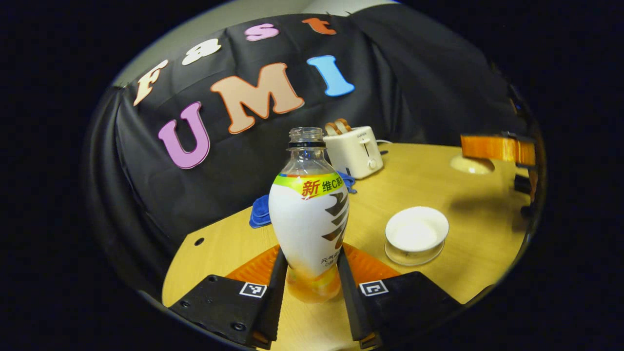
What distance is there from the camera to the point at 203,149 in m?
0.547

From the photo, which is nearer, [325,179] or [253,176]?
[325,179]

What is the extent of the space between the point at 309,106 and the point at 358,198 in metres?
0.519

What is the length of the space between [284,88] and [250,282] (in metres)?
0.734

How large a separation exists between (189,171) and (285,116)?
1.699ft

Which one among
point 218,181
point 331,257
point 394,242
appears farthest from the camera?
point 218,181

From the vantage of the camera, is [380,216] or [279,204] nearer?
[279,204]

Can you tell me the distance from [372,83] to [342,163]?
2.087ft

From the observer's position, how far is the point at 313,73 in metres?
0.600

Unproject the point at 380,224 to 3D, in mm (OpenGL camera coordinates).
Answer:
(128, -96, -254)

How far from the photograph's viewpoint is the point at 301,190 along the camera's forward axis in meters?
0.089

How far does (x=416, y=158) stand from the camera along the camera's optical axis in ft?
1.518

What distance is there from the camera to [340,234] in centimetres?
10.0

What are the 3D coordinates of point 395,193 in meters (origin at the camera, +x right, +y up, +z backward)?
(0.198, -0.041, -0.328)

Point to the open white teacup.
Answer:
[416, 235]

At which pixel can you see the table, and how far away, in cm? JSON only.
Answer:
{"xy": [438, 165], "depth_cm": 35.1}

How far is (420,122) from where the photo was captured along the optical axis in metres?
0.661

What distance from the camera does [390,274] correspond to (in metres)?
0.073

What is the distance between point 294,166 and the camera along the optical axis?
99 millimetres
